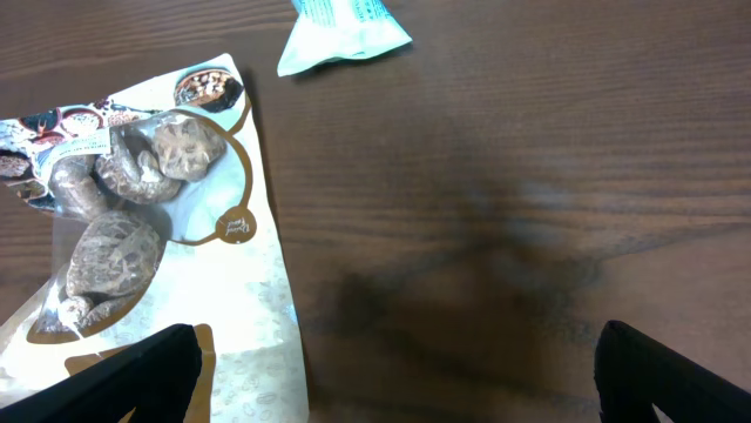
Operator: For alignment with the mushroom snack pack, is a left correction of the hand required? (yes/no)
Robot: Yes
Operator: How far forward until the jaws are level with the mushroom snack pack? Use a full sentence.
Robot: Projected onto the approach axis, the distance from the fingertips to the mushroom snack pack comes to 13.4 cm.
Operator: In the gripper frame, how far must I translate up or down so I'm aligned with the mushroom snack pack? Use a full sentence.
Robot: In the gripper's frame, the mushroom snack pack sits relative to its pointing line, up or down, at 0.2 cm up.
